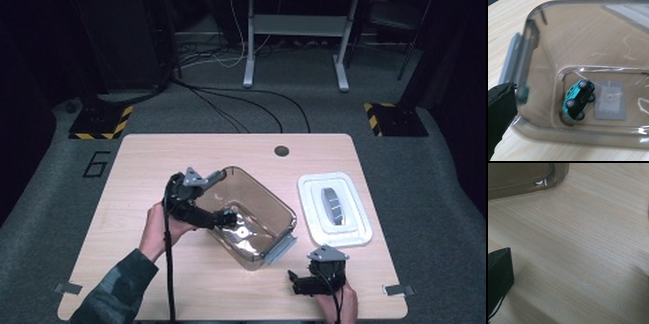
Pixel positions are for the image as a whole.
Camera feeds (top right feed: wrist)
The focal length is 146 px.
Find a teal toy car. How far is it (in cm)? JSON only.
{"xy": [579, 98], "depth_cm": 23.0}
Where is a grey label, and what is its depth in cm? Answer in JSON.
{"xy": [610, 100], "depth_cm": 25.7}
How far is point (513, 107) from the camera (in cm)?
8.3
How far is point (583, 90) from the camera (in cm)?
23.3
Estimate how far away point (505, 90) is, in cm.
7.8
